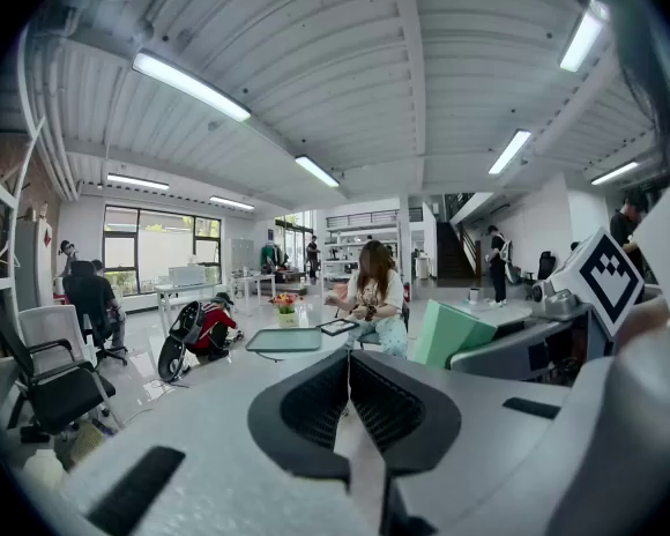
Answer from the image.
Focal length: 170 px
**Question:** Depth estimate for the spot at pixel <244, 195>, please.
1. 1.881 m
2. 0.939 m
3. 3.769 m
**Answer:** 3. 3.769 m

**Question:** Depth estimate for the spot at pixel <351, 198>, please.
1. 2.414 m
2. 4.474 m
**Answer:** 2. 4.474 m

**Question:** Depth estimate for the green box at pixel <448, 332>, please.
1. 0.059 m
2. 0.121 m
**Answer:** 2. 0.121 m

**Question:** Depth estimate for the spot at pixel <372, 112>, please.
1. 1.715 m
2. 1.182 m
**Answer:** 1. 1.715 m

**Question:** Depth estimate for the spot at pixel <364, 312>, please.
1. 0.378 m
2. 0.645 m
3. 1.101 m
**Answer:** 3. 1.101 m

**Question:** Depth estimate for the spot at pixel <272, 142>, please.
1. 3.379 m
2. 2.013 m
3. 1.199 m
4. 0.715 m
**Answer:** 2. 2.013 m

